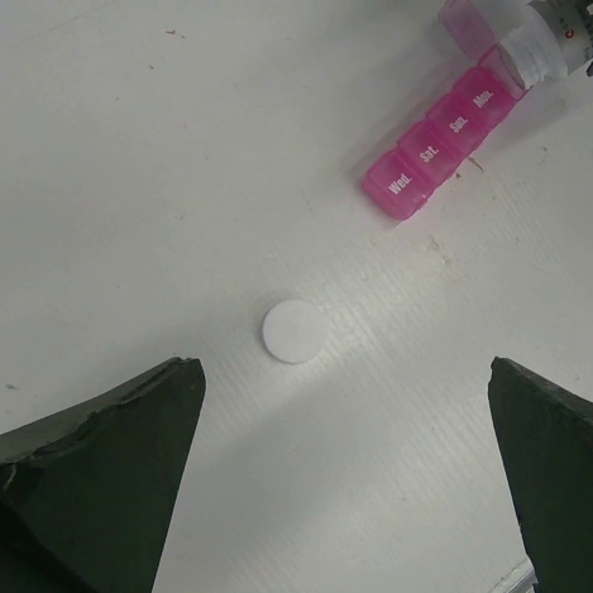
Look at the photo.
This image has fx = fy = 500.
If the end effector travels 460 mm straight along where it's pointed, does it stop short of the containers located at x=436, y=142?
nope
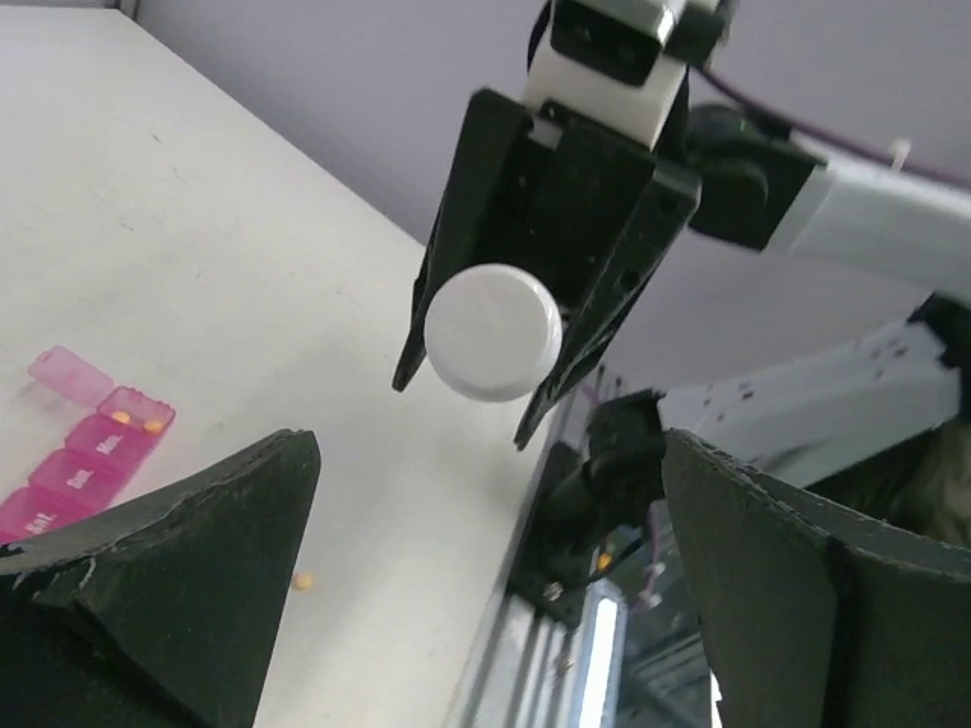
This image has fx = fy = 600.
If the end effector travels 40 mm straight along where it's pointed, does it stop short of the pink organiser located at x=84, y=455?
yep
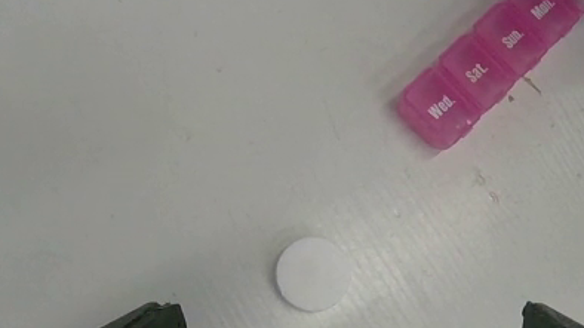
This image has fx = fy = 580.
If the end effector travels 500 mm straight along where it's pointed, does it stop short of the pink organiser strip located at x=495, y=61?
nope
